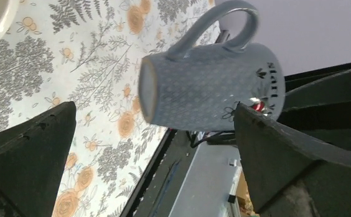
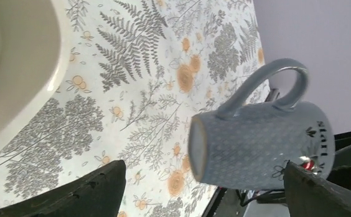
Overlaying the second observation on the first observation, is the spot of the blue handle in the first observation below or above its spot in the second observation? above
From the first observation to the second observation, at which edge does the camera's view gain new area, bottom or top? top
